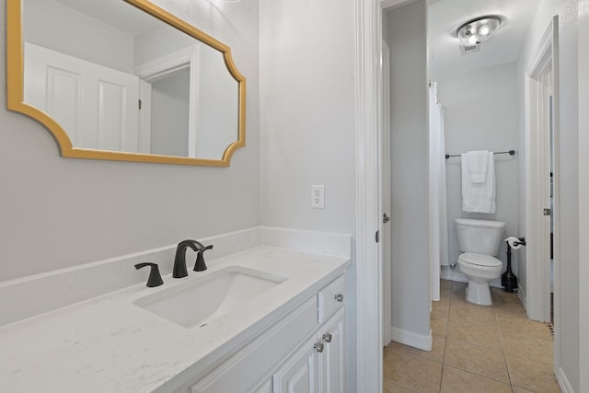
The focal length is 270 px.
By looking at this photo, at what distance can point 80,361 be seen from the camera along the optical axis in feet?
1.82

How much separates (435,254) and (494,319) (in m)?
0.70

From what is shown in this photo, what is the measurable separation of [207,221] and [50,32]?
822 millimetres

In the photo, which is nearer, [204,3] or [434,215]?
[204,3]

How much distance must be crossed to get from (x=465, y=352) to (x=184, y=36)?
2523 mm

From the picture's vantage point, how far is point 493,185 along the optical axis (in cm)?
304

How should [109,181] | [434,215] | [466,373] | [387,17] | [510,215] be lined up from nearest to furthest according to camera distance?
[109,181], [466,373], [387,17], [434,215], [510,215]

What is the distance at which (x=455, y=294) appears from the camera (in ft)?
9.48

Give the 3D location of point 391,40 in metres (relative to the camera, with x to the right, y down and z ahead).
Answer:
(0.73, -1.17, 2.05)

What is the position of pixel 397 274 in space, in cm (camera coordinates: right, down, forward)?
(78, 59, 208)

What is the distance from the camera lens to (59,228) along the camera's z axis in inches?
32.2

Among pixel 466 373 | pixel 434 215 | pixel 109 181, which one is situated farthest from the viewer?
pixel 434 215

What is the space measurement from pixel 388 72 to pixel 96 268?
212cm

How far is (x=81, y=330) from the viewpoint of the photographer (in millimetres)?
685

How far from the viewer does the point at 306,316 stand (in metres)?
0.94

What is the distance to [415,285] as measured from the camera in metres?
2.01

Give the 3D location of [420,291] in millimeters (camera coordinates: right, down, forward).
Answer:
(912, 688, 1988)

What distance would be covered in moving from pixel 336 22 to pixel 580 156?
1254mm

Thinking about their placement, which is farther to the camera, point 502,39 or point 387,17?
point 502,39

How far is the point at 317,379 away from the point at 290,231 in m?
0.68

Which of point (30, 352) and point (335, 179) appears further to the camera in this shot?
point (335, 179)

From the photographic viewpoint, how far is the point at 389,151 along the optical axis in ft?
6.75

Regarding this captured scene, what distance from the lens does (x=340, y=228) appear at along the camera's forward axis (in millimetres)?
1332
